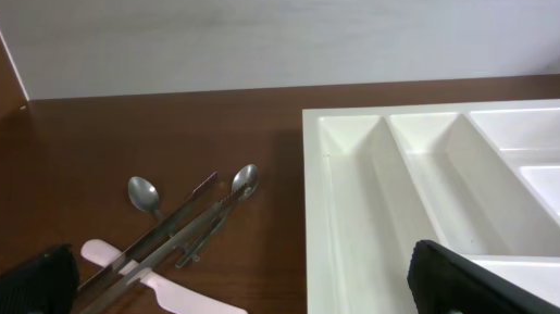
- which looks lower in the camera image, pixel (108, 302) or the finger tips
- pixel (108, 302)
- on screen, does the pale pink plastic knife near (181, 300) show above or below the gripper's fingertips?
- below
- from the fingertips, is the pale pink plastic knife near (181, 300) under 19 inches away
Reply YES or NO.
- YES
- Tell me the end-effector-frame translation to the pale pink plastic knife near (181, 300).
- 2.0 inches to the left, 6.4 inches down, 4.7 inches forward
